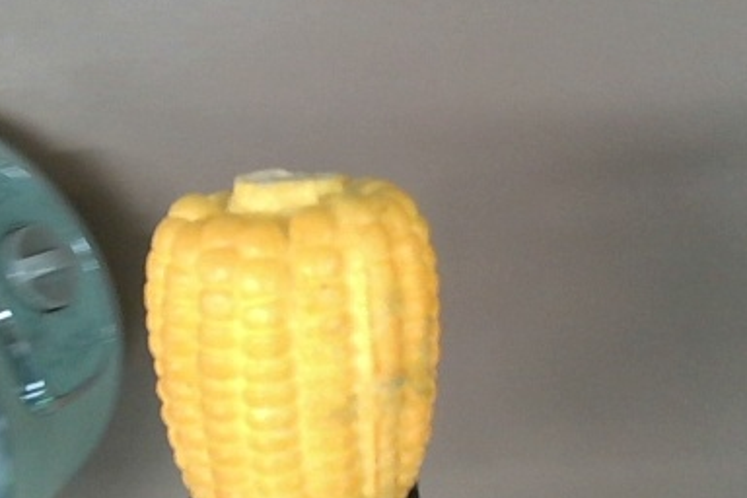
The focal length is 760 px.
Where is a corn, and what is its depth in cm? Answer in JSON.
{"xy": [290, 283], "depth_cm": 10.9}
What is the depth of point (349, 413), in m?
0.11
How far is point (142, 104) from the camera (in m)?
0.39
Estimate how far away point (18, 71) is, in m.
0.39
